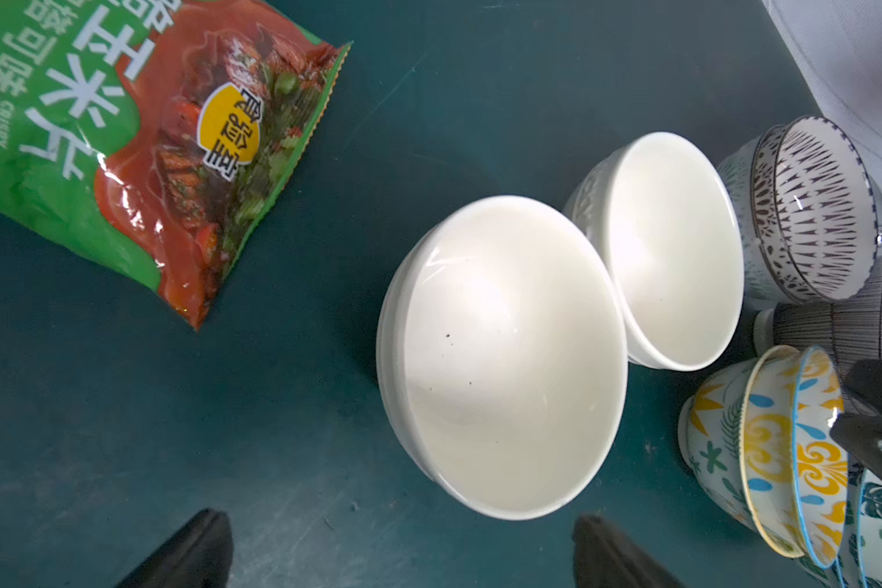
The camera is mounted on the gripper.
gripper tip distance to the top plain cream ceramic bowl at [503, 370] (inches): 4.7
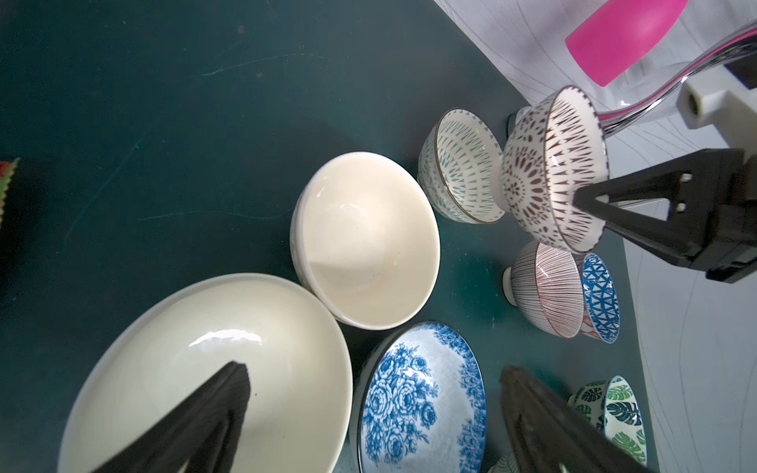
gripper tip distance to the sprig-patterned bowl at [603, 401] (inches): 15.3
